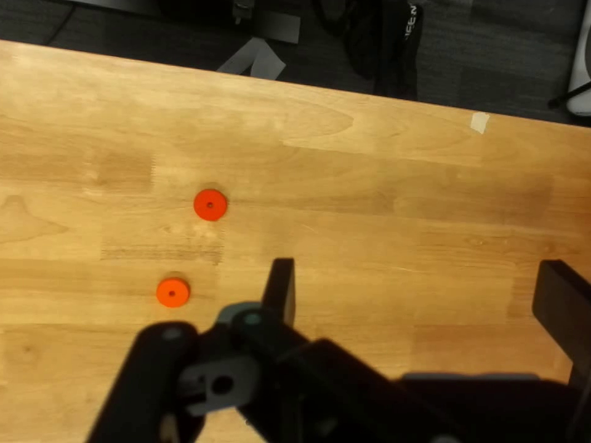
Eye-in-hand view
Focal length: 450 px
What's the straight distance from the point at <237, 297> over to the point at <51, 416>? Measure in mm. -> 261 mm
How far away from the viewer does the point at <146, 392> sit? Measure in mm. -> 91 mm, roughly.
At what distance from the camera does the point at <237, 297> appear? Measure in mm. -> Its depth is about 569 mm.
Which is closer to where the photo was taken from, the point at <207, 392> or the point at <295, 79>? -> The point at <207, 392>, it seems.
